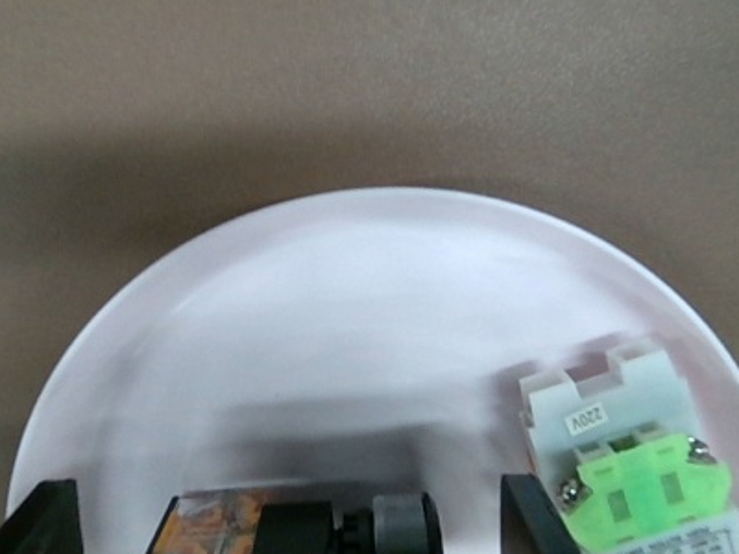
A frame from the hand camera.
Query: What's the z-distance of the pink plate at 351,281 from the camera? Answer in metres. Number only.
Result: 0.171
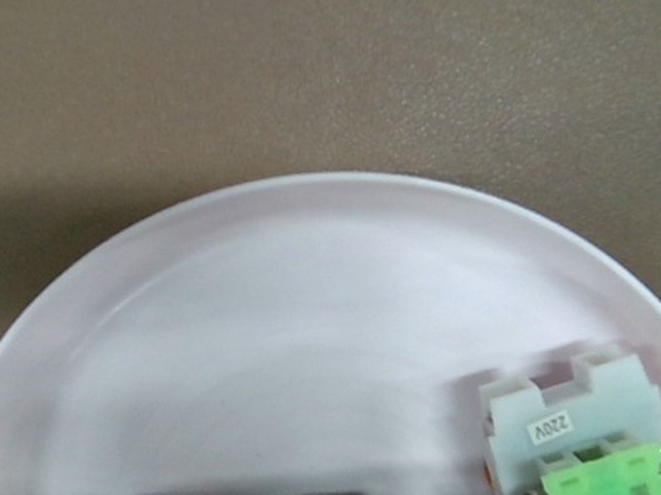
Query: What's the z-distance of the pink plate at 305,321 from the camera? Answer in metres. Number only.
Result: 0.148
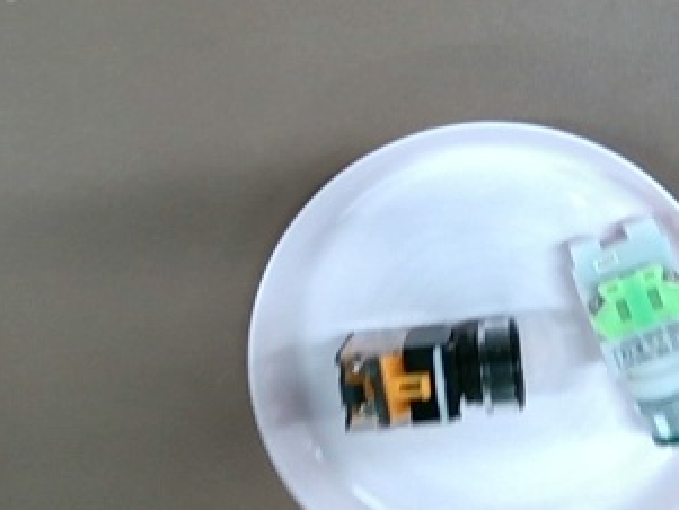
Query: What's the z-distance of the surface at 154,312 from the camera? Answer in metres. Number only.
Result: 0.364
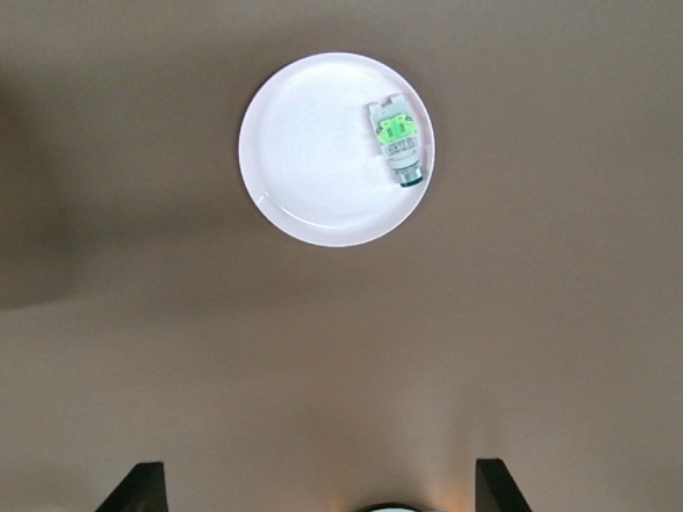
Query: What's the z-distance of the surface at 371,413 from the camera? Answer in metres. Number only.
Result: 0.655
